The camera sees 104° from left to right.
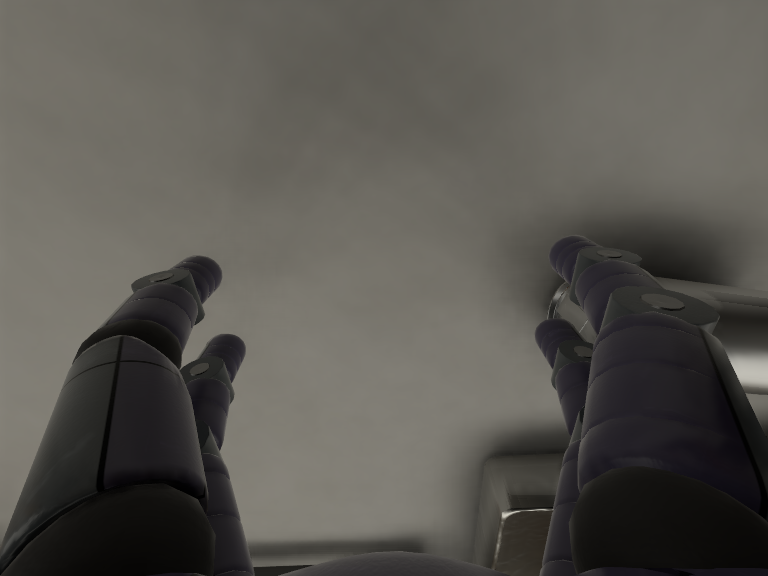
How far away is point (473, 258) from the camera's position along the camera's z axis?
18.6 cm

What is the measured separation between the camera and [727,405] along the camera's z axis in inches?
1.87

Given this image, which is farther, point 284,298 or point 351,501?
point 351,501

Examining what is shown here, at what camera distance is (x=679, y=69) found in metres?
0.146

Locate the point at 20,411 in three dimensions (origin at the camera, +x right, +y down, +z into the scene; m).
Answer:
(-0.286, 0.097, 0.237)

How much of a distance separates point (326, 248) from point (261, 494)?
0.830ft

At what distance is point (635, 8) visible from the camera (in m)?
0.136

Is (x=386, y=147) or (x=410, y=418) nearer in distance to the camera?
(x=386, y=147)

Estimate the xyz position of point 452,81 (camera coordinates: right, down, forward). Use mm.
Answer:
(34, -101, 148)

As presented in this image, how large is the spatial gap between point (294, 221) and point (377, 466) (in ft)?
0.729

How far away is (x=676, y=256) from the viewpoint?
0.611ft

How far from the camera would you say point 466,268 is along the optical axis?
0.189m

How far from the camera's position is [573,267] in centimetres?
12.1

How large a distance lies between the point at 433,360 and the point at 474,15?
7.66 inches

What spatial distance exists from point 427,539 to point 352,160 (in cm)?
37.2

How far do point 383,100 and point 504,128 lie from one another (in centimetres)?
6.4

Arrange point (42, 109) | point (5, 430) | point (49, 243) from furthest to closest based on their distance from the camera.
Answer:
point (5, 430) → point (49, 243) → point (42, 109)

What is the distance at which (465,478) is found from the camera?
275mm

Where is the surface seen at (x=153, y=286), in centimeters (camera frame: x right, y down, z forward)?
(-8.1, -0.1, 10.6)

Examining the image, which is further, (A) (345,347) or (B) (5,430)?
(B) (5,430)

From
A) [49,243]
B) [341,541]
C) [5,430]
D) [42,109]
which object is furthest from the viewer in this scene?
[341,541]

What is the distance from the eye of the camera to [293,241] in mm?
181

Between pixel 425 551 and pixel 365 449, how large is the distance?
0.173 metres
